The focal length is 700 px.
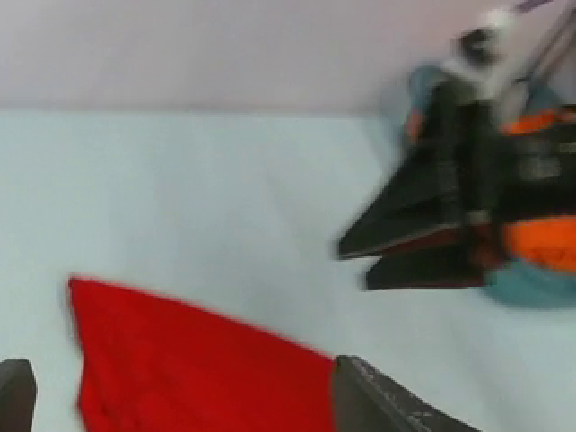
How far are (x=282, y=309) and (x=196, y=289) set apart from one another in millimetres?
90

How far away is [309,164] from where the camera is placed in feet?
2.861

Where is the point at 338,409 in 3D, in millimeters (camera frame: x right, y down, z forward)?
(11, 41, 148)

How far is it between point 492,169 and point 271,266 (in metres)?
0.325

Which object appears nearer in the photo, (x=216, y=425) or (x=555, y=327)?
(x=216, y=425)

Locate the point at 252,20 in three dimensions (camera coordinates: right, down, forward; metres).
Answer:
(-0.042, -0.214, 0.800)

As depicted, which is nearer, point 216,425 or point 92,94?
point 216,425

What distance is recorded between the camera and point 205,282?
0.691 m

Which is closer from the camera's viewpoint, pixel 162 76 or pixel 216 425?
pixel 216 425

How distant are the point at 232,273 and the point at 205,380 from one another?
141mm

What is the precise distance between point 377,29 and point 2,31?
43.6cm

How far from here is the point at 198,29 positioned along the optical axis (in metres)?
0.780

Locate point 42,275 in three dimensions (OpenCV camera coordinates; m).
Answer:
(-0.228, 0.054, 0.626)

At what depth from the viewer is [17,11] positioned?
2.217ft

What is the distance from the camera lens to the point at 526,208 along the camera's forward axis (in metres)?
0.455

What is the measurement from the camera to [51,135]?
0.749 meters

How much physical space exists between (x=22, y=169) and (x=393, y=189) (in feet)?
1.327

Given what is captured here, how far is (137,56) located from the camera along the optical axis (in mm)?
775

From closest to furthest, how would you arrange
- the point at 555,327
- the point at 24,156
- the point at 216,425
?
the point at 216,425
the point at 24,156
the point at 555,327

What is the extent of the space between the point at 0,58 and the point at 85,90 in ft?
0.339

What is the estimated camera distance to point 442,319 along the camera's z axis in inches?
30.50

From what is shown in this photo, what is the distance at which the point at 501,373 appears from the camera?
29.62 inches

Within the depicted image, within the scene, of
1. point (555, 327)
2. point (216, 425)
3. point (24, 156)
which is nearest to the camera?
point (216, 425)
